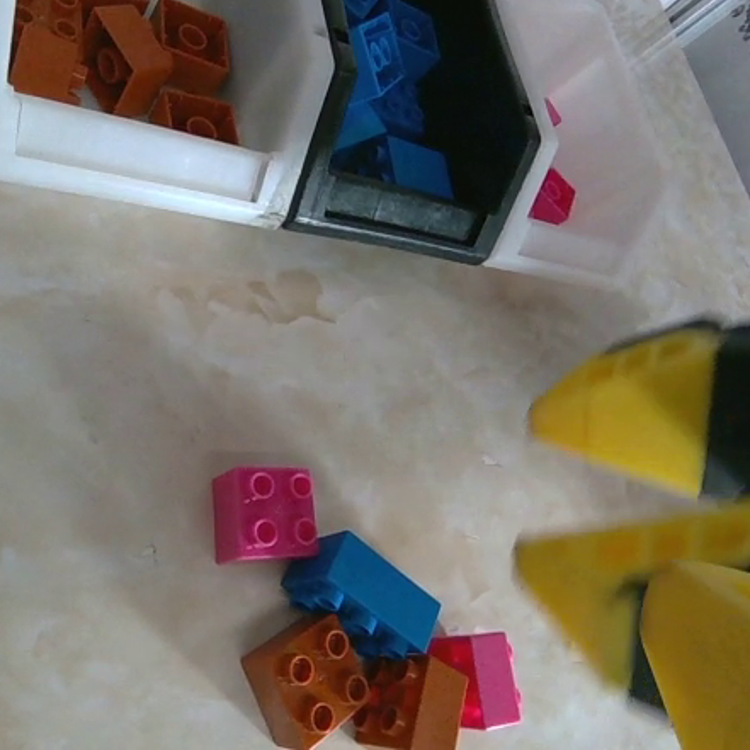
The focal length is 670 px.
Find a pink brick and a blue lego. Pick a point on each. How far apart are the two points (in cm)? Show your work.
Pink brick: at (266, 519), depth: about 22.8 cm
Blue lego: at (386, 614), depth: about 23.0 cm
Offset across the image: about 5.3 cm
Depth offset = 23.0 - 22.8 = 0.2 cm
Distance = sqrt(offset across the image^2 + depth offset^2) = sqrt(5.3^2 + 0.2^2) = 5.3 cm
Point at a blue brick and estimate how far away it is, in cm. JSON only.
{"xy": [375, 43], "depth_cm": 31.6}
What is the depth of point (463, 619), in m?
0.287
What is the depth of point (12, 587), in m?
0.201
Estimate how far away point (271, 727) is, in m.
0.222
